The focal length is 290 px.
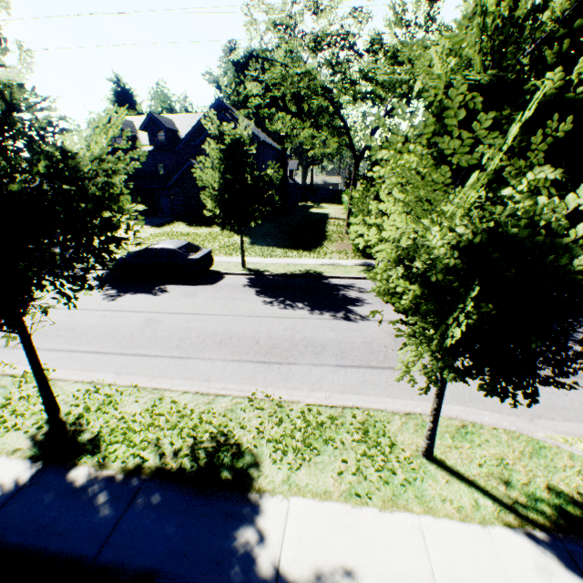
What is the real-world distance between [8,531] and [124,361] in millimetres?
4153

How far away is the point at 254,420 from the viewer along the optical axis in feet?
18.2

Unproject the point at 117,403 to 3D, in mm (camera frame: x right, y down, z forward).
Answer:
(-3579, 2289, 5980)

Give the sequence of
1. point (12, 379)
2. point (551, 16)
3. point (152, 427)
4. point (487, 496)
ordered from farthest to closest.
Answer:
point (12, 379) > point (152, 427) > point (487, 496) > point (551, 16)

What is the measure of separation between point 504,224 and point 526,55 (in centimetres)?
179

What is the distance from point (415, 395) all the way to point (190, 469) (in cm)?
465

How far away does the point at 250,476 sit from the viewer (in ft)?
14.7

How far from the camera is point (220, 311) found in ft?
34.7

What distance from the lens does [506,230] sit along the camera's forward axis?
7.53 feet

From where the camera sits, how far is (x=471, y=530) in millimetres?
3766

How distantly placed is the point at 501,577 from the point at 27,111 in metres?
9.14

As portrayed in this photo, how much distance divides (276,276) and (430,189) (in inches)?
447

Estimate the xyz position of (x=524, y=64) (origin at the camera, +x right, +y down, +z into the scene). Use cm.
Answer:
(223, -218, 280)

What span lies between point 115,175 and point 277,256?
45.7 ft

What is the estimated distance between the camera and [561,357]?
8.37 ft

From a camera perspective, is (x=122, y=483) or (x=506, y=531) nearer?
(x=506, y=531)

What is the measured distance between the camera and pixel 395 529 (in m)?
3.79

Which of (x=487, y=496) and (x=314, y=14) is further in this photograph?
(x=314, y=14)

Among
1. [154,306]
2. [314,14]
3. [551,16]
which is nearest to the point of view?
[551,16]

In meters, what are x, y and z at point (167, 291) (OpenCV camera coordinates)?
(-5.39, 0.02, 12.64)

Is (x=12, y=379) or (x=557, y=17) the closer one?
(x=557, y=17)

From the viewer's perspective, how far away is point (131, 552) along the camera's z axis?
3.58 metres

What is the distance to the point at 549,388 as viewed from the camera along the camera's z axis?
6445mm
